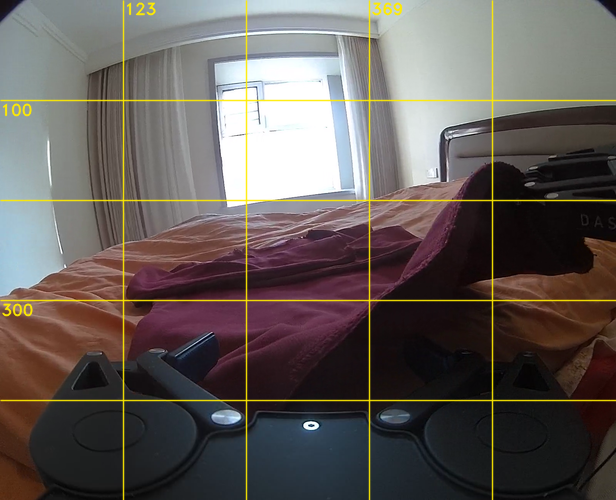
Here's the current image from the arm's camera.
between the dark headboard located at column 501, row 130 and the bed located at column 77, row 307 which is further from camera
the dark headboard
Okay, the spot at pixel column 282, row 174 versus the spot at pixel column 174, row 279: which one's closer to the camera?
the spot at pixel column 174, row 279
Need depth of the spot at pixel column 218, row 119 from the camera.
254 cm
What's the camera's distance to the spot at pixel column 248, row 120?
326 cm
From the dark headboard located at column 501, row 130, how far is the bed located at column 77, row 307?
198 cm
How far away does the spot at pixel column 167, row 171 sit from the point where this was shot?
243 cm
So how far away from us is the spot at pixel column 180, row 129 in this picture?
236 cm
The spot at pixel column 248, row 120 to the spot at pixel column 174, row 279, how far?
346 cm
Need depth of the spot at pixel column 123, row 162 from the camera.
226 cm
